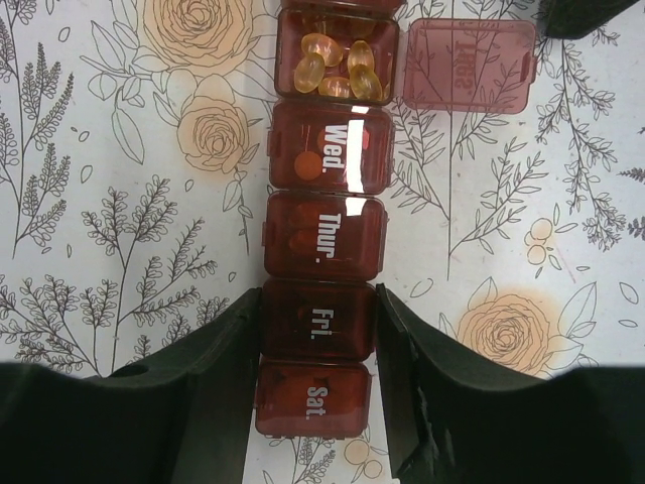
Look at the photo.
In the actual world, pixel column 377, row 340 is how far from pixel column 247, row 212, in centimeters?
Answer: 6.6
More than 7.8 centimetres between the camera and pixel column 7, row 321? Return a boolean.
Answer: true
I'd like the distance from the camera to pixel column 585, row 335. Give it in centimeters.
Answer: 16.7
